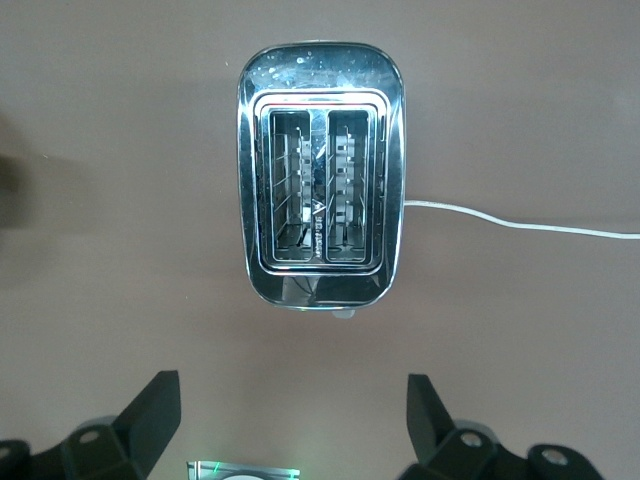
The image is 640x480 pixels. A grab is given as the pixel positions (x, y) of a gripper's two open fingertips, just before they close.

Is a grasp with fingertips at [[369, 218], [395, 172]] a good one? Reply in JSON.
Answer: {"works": false, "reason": "too_narrow"}

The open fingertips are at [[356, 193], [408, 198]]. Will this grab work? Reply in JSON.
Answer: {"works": true}

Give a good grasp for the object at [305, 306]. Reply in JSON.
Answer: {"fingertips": [[347, 165], [415, 221]]}

